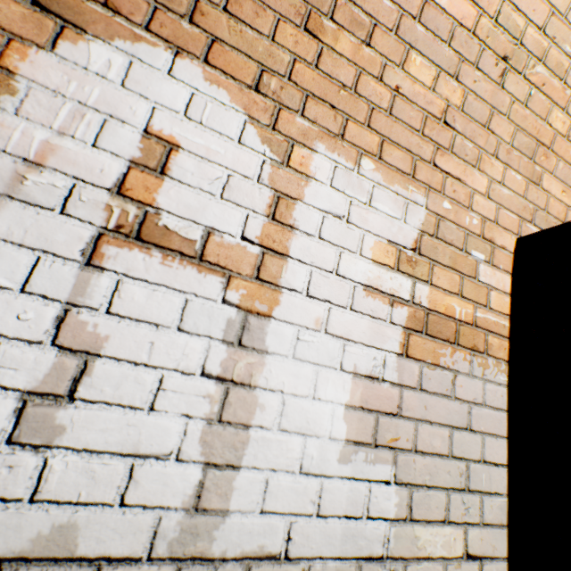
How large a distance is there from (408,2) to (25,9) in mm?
1185

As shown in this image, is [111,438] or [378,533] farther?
[378,533]

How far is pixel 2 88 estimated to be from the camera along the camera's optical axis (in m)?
0.63

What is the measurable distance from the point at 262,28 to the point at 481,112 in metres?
0.95

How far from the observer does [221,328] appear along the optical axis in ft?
2.40

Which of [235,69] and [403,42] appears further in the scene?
[403,42]

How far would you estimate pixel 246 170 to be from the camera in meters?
0.83

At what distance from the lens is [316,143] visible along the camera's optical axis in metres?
0.93

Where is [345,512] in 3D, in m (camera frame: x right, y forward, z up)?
(0.16, 0.77, -0.61)

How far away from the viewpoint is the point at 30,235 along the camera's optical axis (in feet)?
2.01

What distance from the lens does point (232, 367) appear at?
72 centimetres

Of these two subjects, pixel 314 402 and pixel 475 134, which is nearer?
pixel 314 402

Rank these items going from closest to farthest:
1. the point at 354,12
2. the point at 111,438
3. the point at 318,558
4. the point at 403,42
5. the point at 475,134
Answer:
the point at 111,438
the point at 318,558
the point at 354,12
the point at 403,42
the point at 475,134

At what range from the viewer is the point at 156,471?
62 cm

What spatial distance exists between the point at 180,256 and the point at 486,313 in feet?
3.76

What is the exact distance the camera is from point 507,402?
3.57 feet

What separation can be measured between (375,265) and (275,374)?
48cm

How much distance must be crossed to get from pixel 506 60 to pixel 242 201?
1320mm

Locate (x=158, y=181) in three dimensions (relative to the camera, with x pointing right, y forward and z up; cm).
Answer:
(-33, 73, 27)

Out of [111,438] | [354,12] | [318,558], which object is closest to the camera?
[111,438]

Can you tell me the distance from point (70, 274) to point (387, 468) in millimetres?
981

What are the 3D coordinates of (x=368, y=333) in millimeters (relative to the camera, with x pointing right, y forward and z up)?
(261, 901, -151)

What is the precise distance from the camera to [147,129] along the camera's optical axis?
0.74 metres
